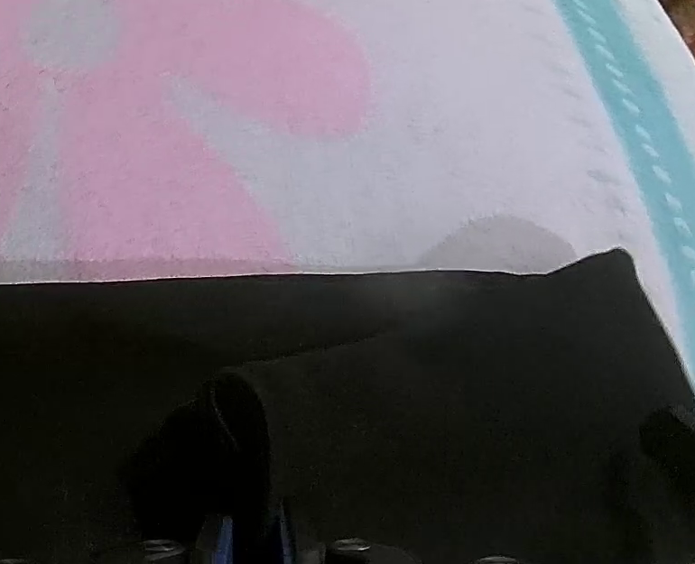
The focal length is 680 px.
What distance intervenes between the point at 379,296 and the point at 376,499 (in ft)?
0.19

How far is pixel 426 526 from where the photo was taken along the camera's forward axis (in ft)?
0.51

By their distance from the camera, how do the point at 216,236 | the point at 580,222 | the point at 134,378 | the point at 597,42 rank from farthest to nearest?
the point at 597,42 → the point at 580,222 → the point at 216,236 → the point at 134,378

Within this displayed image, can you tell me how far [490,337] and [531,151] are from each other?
0.14m

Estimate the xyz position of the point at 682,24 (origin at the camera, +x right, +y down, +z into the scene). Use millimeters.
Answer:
(1017, -781, 1696)

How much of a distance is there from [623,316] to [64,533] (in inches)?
8.01

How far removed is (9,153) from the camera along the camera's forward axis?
0.16 meters

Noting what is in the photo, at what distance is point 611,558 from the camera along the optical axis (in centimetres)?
18.6

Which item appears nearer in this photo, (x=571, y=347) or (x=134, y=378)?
(x=134, y=378)

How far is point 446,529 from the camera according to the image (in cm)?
15.8

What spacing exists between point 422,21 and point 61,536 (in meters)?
0.27

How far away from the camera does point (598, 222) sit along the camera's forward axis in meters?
0.30

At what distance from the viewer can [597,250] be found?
289 millimetres

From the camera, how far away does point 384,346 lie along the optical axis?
0.567 ft

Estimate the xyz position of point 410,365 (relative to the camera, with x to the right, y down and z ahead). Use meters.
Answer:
(0.017, 0.022, 0.173)

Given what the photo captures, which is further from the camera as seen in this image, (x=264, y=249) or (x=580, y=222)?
(x=580, y=222)

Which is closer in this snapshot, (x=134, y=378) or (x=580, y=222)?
(x=134, y=378)

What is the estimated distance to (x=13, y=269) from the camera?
0.475 feet

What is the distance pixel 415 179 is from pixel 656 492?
0.461 ft

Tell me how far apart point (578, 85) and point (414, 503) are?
0.29 meters

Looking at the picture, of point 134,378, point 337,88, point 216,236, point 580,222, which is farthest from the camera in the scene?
point 580,222

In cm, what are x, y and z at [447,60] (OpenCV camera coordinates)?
(4.8, -10.3, 29.3)

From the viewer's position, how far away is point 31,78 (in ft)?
0.57
